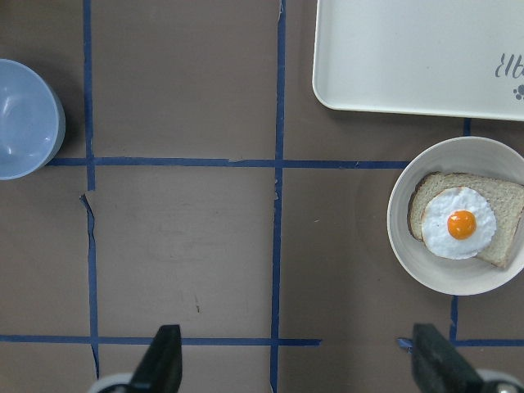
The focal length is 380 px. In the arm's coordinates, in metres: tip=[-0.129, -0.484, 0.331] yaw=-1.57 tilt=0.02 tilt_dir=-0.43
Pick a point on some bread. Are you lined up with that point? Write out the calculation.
Bread: pixel (504, 196)
Spot straight below the gripper: (271, 219)
Gap right in the picture ~ 0.293 m
Gap up in the picture ~ 0.029 m
Picture right, in the arm's axes = (cos(yaw), sin(yaw)) = (cos(-1.57), sin(-1.57)) = (0.001, -1.000)
Picture up, in the arm's axes = (-sin(yaw), cos(yaw)) = (1.000, 0.001)
Move = gap right * picture right + gap up * picture up = 0.293 * (0.001, -1.000) + 0.029 * (1.000, 0.001) = (0.029, -0.293) m
New position = tip + move = (-0.129, -0.484) + (0.029, -0.293) = (-0.100, -0.777) m
Length of the move = sqrt(0.029**2 + (-0.293)**2) = 0.294 m
Lined up (within 0.02 m)? 0.294 >= 0.02, so no
